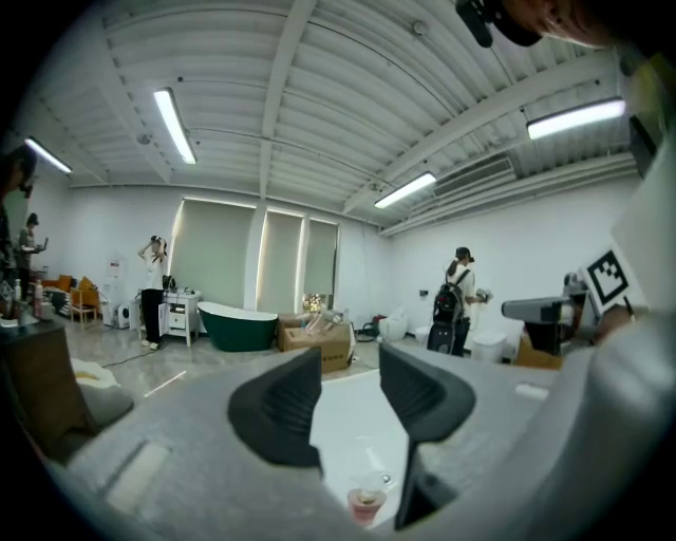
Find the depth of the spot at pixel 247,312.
2476 millimetres
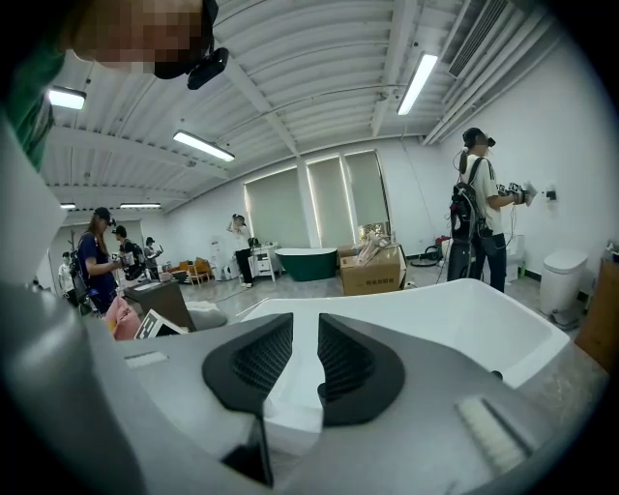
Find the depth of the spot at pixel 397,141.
2690 millimetres
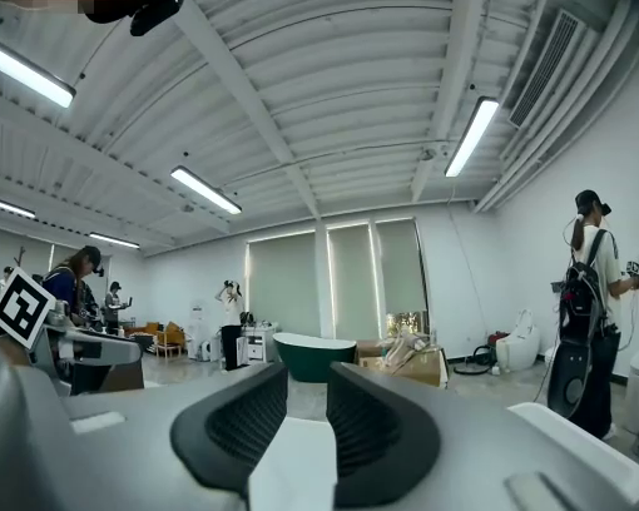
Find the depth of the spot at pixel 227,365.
2736 millimetres
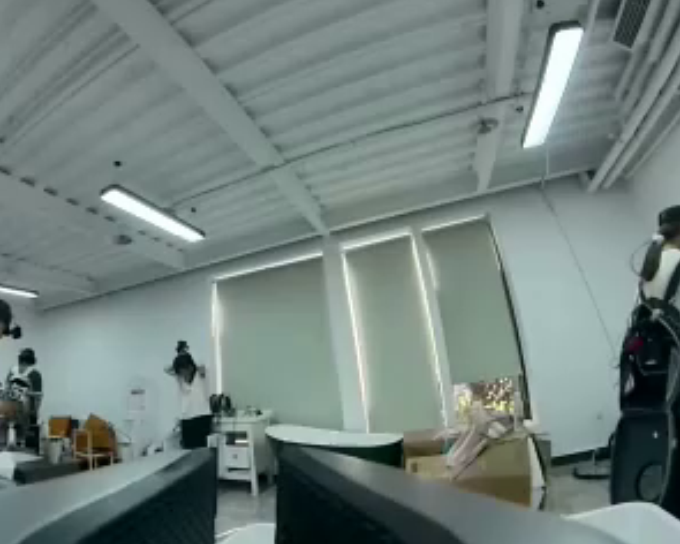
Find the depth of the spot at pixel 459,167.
3783 millimetres
